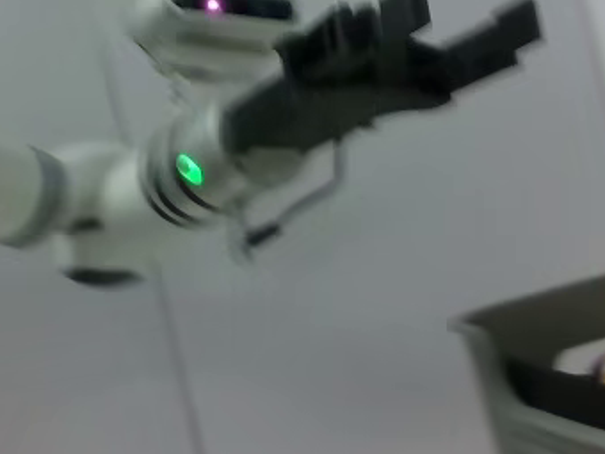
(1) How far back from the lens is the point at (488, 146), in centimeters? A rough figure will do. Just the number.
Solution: 87
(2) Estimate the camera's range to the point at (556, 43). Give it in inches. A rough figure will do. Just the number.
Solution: 35
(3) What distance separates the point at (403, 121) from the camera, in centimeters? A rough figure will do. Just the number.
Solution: 85
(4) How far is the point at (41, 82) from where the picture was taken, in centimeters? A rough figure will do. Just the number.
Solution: 79
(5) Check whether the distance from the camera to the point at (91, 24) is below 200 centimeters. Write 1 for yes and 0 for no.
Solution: 1
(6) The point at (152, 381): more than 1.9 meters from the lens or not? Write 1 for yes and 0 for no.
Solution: 0
